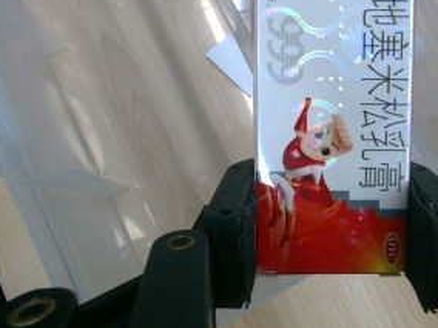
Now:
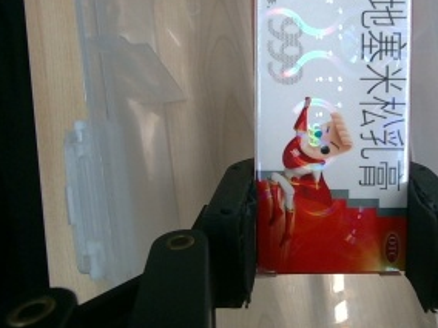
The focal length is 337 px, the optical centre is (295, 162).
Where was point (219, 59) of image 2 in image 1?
[85, 9]
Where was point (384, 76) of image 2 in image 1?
moved
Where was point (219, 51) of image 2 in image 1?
[83, 3]
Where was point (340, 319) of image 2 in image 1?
hidden
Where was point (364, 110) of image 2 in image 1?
moved
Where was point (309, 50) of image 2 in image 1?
moved
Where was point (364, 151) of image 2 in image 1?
moved
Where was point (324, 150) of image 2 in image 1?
moved
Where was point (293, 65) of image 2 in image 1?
moved
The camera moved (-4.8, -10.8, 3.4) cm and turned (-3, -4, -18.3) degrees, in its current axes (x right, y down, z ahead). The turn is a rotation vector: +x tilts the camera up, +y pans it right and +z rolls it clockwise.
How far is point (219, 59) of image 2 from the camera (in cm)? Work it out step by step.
Match in image 1: (85, 9)
Lens distortion: small
Without the rotation = (85, 9) rotated by (3, 4, 18.3) degrees = (170, -62)
Parallax in y = -62 - 59 = -121 px
Pixels from centre = -62 - 162 = -224 px
Depth = (focal length × move down - pixels from centre × move ahead) / parallax = (337 × (-10.8) - (-224) × 3.4) / (-121) = (-3639.6 - (-761.6)) / (-121) = -2878 / (-121) = 23.8 cm
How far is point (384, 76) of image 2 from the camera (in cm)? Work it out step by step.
Match in image 1: it moved, so can't triangulate
Estimated depth ≈ 8.7 cm
